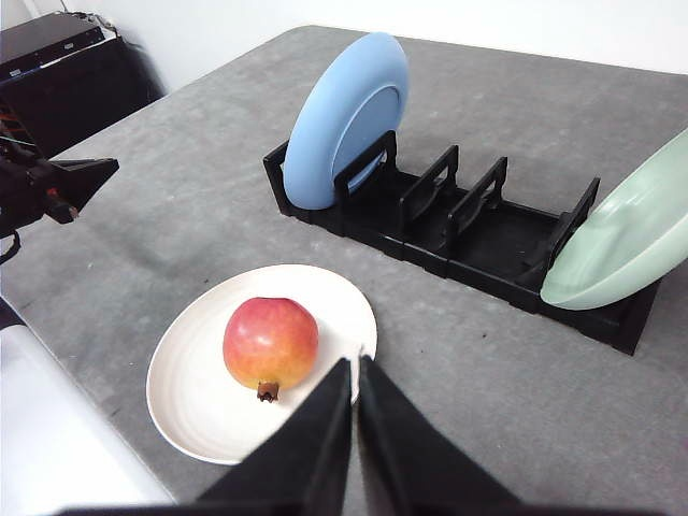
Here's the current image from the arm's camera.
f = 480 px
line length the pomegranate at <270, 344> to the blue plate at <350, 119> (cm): 22.1
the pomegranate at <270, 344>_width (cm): 7.9
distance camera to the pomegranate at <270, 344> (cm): 38.3
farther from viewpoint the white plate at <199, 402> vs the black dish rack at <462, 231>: black dish rack
